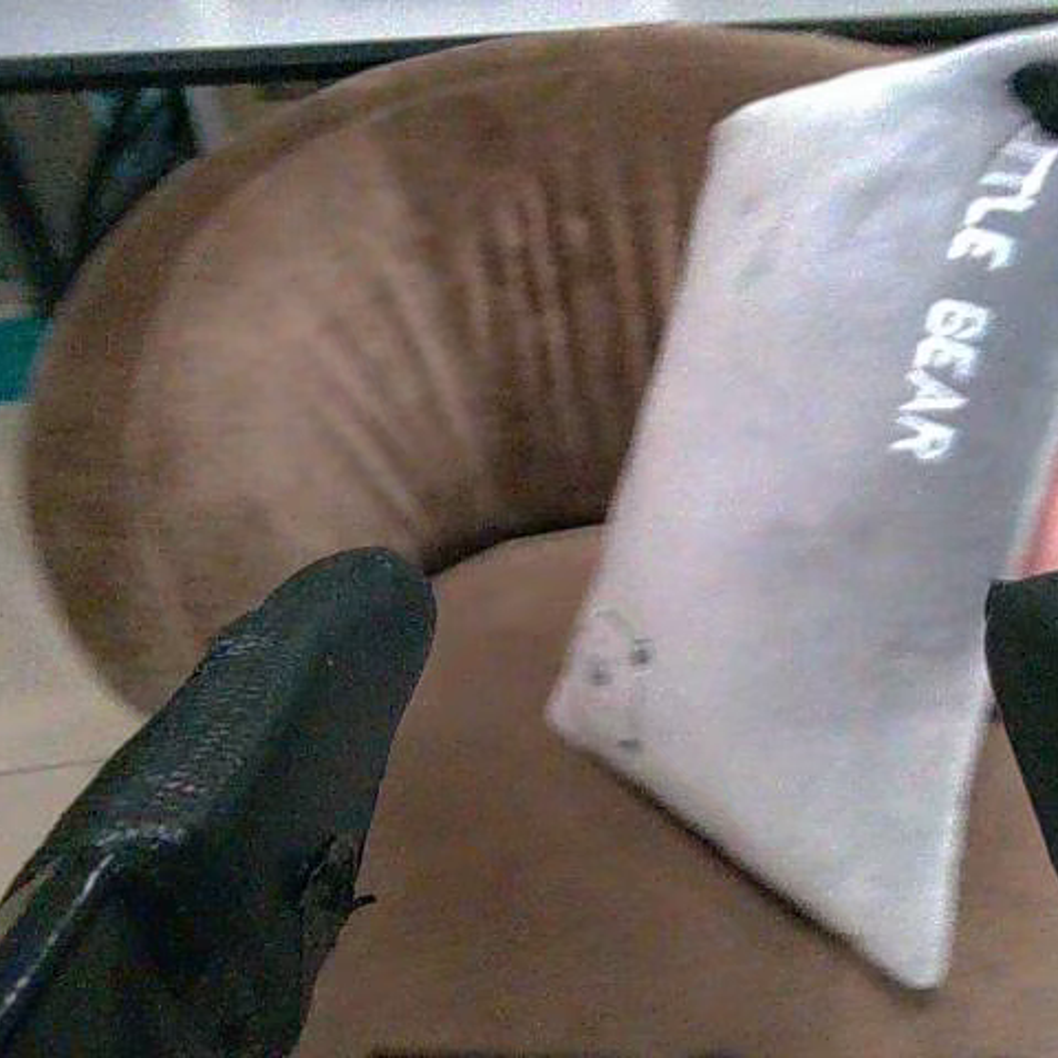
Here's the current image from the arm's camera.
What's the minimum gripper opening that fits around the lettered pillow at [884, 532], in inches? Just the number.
8.3

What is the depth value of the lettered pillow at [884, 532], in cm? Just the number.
41.0

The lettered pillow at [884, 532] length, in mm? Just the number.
410

